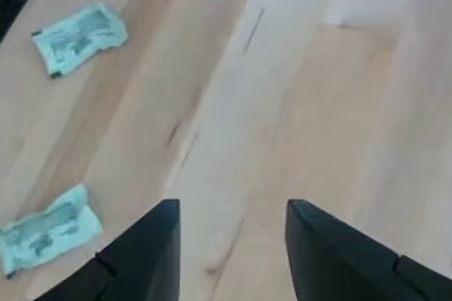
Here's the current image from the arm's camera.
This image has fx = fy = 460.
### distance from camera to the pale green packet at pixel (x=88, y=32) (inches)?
It's about 10.8 in away.

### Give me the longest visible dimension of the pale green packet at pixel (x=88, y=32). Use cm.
That's around 5.1 cm.

